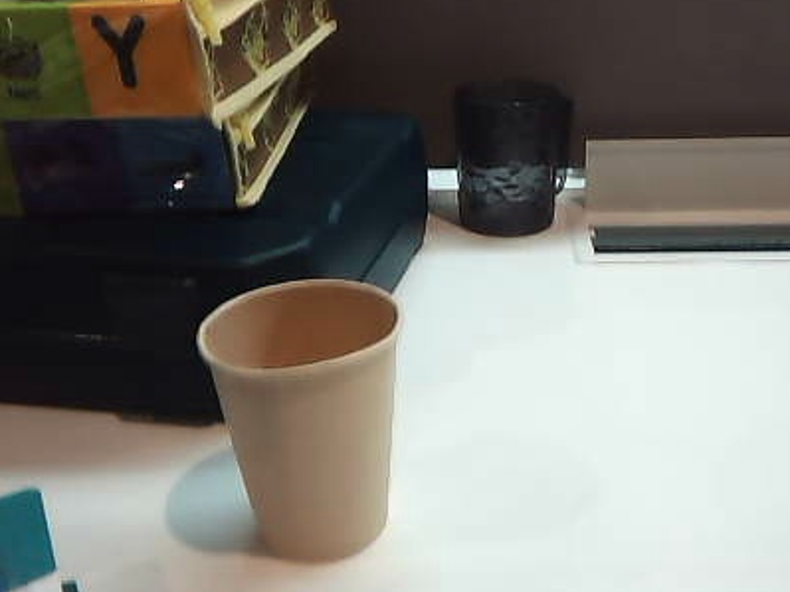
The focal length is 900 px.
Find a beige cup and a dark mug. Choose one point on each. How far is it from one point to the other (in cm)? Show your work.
Beige cup: pixel (305, 416), depth ≈ 31.9 cm
Dark mug: pixel (511, 155), depth ≈ 64.1 cm
Gap in the image plane ≈ 16.8 cm
Depth gap = 64.1 - 31.9 = 32.2 cm
Distance = sqrt(gap in the image plane^2 + depth gap^2) = sqrt(16.8^2 + 32.2^2) = 36.3 cm
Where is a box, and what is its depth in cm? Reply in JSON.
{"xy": [76, 76], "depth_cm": 40.4}
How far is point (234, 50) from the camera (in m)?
0.444
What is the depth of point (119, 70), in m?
0.401
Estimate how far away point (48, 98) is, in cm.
41.0
